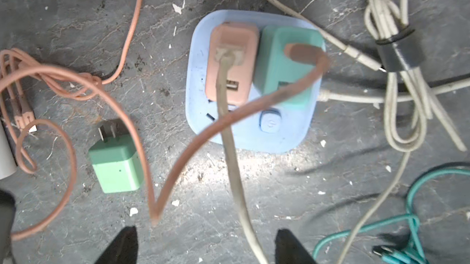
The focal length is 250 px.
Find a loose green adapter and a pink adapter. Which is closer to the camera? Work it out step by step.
Loose green adapter: at (116, 167), depth ≈ 22.5 cm
Pink adapter: at (243, 74), depth ≈ 13.5 cm
Compare the depths: 13.5 < 22.5
Answer: pink adapter
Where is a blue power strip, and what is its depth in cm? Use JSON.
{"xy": [284, 129], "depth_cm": 18.5}
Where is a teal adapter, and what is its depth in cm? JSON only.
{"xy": [284, 69], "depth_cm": 13.3}
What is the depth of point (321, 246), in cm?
24.5
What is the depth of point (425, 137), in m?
0.202
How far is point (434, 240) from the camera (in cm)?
22.5
